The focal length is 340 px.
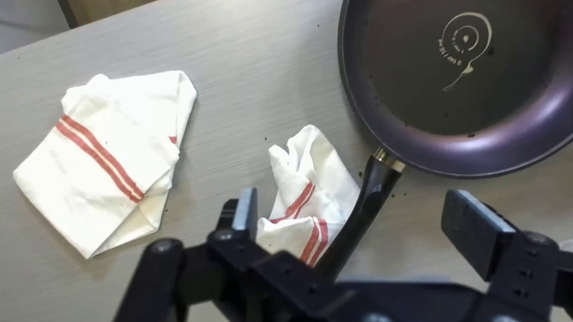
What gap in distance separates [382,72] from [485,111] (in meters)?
0.14

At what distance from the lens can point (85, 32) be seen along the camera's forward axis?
0.41 meters

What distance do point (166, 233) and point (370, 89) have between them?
33.4cm

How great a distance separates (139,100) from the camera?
410mm

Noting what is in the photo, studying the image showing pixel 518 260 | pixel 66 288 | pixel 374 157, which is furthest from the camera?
pixel 66 288

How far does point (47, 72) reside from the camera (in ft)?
1.37

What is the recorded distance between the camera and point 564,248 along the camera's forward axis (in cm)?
47.1

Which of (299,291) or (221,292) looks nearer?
(299,291)

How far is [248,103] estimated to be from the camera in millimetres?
426

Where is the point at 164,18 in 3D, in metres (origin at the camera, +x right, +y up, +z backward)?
(-0.143, 0.168, -0.401)

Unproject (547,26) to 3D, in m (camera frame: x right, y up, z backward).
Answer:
(0.301, 0.155, -0.396)

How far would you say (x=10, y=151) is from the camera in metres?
0.45

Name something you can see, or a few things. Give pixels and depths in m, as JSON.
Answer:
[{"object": "folded towel", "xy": [104, 162], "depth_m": 0.431}, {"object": "crumpled towel", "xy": [308, 194], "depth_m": 0.418}]

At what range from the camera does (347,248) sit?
0.40 metres

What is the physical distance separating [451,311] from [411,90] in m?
0.37

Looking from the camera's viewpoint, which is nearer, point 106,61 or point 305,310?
point 305,310

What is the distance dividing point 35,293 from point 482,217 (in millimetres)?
607

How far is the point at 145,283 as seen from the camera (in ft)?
0.29
